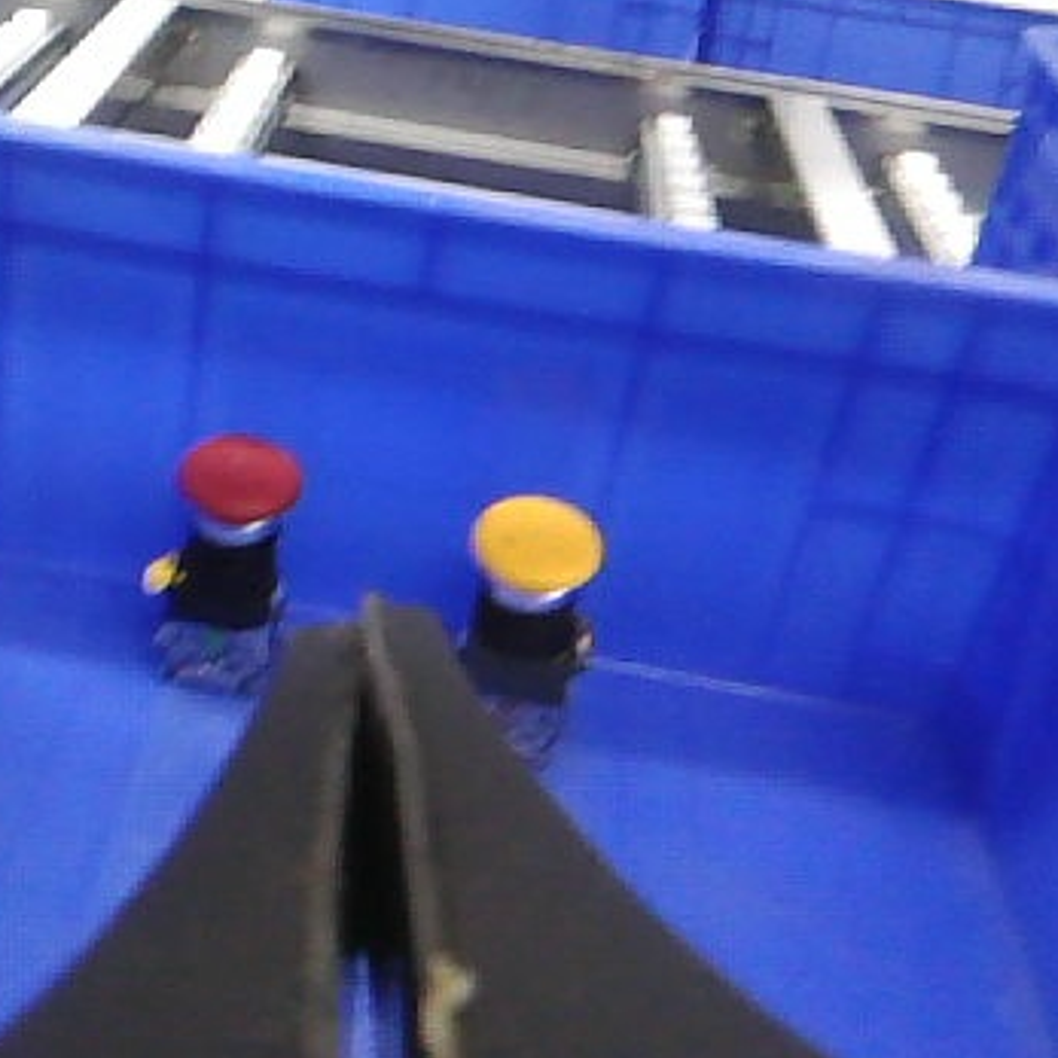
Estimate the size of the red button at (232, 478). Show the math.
Actual size ≈ 3.6 cm
Edge pixels: (178, 478), (300, 478)
Size in pixels = 300 - 178 = 122 px
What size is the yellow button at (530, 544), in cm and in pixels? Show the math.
Actual size ≈ 3.7 cm
Edge pixels: (474, 544), (602, 544)
Size in pixels = 602 - 474 = 128 px
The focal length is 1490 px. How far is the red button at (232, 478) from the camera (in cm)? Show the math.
Distance from the camera = focal length * actual size / size in pixels = 1490 * 3.6 / 122 = 44.0 cm
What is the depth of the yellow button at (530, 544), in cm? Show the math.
Distance from the camera = focal length * actual size / size in pixels = 1490 * 3.7 / 128 = 43.1 cm
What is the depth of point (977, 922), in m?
0.42
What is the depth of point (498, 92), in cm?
102.1
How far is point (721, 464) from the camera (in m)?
0.45
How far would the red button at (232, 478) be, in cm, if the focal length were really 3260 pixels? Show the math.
Distance from the camera = focal length * actual size / size in pixels = 3260 * 3.6 / 122 = 96.2 cm
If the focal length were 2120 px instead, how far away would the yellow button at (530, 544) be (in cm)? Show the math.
Distance from the camera = focal length * actual size / size in pixels = 2120 * 3.7 / 128 = 61.3 cm
